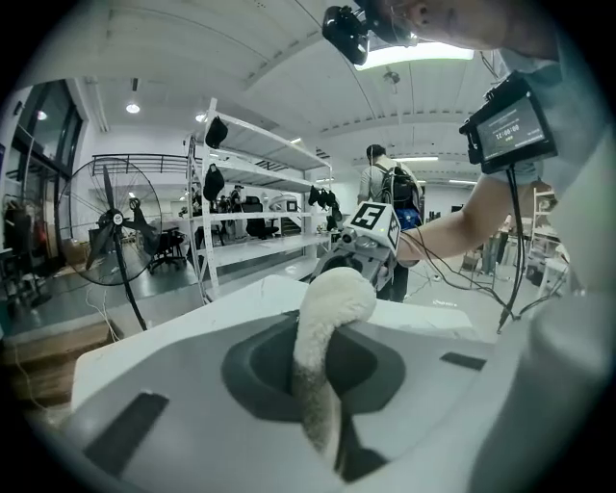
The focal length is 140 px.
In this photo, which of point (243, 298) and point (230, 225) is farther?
point (230, 225)

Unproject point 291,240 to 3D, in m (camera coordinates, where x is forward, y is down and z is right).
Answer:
(2.145, -0.040, -0.238)

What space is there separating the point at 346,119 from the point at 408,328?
3320 millimetres

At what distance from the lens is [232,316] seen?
335 millimetres

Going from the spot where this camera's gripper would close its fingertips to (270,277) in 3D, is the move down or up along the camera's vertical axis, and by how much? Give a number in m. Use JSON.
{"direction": "down", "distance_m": 0.091}

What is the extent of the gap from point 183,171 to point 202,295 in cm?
621.4

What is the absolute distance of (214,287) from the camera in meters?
1.020

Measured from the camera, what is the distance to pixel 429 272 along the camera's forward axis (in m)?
2.316

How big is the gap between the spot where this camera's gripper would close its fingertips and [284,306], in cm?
31.5

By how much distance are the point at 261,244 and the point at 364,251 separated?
5.565 ft

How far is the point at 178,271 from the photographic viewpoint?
5.453ft

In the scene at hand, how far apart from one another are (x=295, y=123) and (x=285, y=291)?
9.720 feet

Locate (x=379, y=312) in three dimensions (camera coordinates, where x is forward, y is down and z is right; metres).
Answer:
(0.344, 0.186, 0.194)

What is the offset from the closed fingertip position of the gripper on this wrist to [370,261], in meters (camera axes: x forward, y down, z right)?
(0.111, -0.024, 0.093)

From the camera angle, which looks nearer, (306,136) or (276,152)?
(276,152)

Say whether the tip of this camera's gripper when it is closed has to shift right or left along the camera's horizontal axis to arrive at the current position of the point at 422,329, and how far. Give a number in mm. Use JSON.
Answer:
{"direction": "right", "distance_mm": 258}

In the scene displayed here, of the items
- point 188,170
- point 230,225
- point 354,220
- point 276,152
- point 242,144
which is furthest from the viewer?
point 230,225

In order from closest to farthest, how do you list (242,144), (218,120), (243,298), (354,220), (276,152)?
(354,220) → (243,298) → (218,120) → (242,144) → (276,152)

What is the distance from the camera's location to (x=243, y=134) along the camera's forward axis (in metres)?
1.178

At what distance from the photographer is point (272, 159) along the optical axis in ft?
6.485

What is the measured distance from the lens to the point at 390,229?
0.211m

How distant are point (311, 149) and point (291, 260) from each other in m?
2.235

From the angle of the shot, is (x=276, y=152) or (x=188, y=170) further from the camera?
(x=276, y=152)

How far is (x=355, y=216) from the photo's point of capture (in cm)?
26.2

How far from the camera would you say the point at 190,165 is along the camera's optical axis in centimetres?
114.3

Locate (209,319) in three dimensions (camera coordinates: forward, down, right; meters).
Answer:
(0.310, 0.198, -0.253)

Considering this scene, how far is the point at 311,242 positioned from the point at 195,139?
1903 mm
